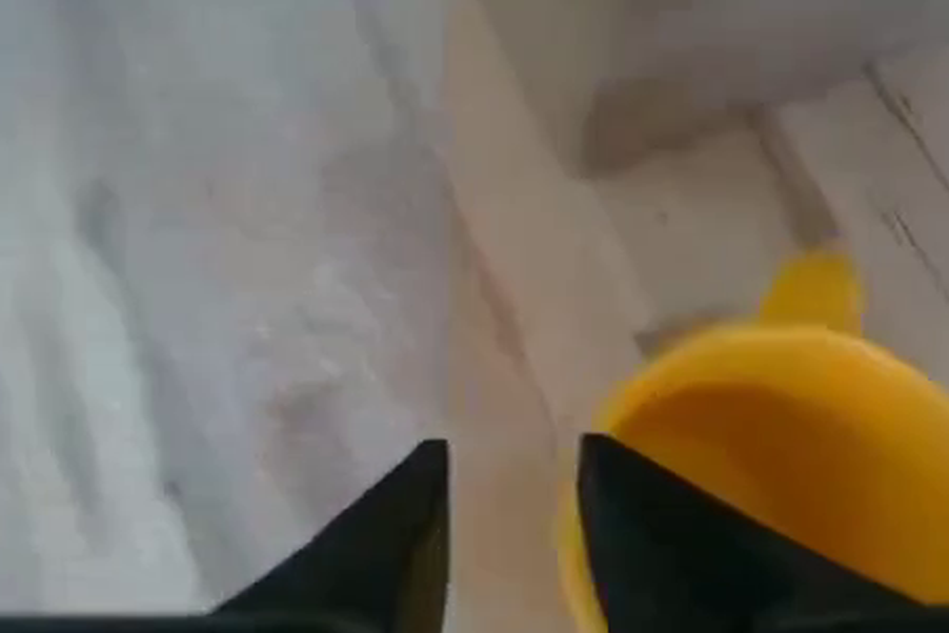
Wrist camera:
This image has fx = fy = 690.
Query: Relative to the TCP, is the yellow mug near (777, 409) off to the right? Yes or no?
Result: yes
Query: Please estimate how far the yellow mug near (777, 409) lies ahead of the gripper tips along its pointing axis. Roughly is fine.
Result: 0.06 meters in the pointing direction.
